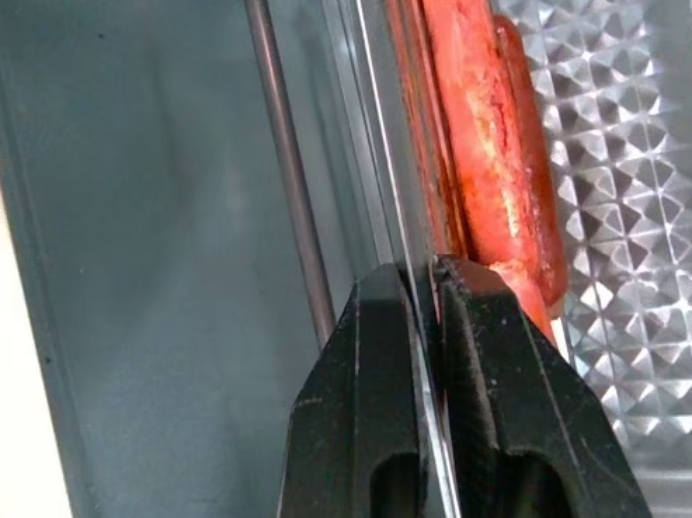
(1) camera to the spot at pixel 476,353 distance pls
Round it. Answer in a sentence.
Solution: The spot at pixel 476,353 has a depth from the camera of 7 centimetres.
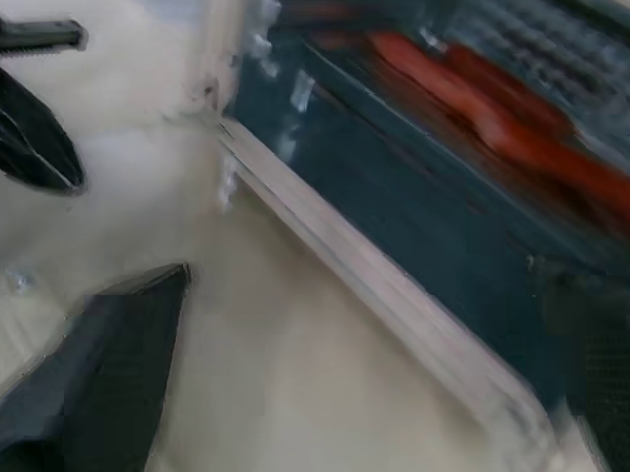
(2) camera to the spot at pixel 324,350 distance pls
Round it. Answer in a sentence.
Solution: The spot at pixel 324,350 has a depth from the camera of 25 centimetres.
